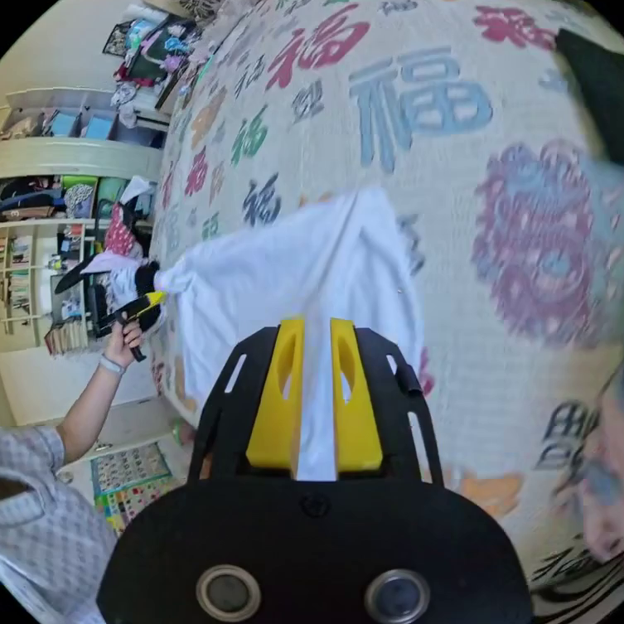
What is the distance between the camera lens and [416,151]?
145 millimetres

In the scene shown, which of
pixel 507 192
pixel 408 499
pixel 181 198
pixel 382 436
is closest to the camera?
pixel 408 499

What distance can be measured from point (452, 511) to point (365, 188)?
0.678 ft

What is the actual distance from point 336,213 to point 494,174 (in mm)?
132

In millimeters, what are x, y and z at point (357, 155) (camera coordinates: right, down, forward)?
(39, -138, 178)

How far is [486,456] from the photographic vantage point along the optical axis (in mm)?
125

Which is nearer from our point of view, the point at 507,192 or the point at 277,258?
the point at 507,192

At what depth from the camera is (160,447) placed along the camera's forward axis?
145.5cm

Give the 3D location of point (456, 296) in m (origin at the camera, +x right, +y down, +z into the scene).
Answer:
(0.098, -0.012, 0.141)

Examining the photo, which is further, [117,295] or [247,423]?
[117,295]

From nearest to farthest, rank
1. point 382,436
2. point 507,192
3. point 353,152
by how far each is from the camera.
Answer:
1. point 382,436
2. point 507,192
3. point 353,152

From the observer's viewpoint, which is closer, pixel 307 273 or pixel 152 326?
pixel 307 273

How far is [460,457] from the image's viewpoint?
0.139m

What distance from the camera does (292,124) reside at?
0.224m

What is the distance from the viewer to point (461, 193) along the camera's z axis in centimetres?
13.0

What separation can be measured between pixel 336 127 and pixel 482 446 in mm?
306

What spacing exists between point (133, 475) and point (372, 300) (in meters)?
1.975

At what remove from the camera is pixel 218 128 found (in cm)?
35.4

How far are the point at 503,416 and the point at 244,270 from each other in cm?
30.7

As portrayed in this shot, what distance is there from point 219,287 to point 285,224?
0.166 m

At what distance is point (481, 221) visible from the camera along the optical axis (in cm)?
12.5

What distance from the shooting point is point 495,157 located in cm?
11.0

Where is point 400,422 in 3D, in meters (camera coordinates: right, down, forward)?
(0.028, 0.035, 0.066)
